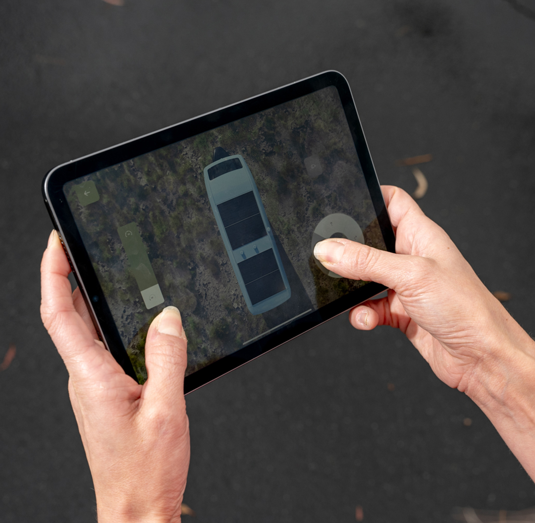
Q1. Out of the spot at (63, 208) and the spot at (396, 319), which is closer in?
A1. the spot at (63, 208)

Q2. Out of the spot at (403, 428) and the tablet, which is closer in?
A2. the tablet

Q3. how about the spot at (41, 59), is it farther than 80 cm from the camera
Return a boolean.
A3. false

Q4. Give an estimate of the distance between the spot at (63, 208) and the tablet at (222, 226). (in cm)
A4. 8.9 cm

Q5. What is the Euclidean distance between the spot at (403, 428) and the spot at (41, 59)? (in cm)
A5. 46.7 cm

